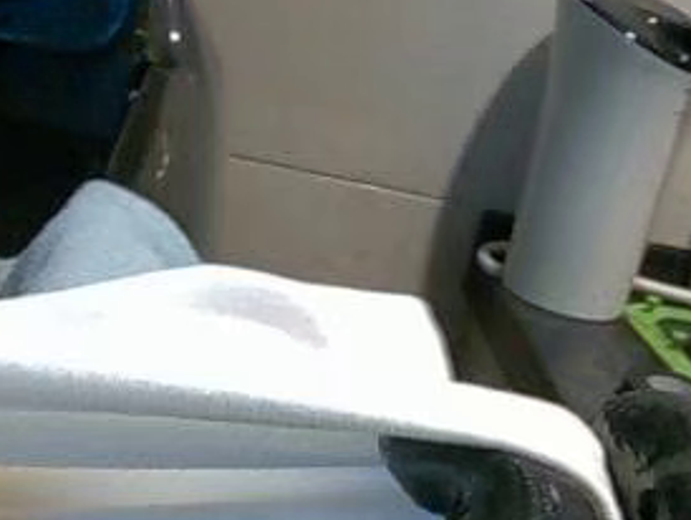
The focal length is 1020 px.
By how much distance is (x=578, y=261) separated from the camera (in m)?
0.738

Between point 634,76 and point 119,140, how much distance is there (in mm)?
375

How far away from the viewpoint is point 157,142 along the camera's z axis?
0.484m

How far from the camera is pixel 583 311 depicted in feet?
2.446

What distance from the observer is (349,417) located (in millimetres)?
88

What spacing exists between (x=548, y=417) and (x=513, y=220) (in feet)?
2.583

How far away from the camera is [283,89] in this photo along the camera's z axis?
32.69 inches

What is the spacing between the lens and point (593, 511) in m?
0.075

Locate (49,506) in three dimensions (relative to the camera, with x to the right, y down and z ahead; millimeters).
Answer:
(-32, 27, 115)

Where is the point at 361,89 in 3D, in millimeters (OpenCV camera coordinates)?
(14, -133, 831)

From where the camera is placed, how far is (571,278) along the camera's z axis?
0.742 meters

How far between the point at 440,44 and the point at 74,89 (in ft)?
1.315

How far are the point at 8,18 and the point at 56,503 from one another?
0.396 metres

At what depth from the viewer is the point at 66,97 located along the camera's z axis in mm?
484

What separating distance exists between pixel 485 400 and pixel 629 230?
67.7cm

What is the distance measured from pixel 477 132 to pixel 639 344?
0.761 ft

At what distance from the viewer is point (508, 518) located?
0.230 ft

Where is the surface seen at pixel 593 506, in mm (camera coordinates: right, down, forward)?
(19, 19, 75)
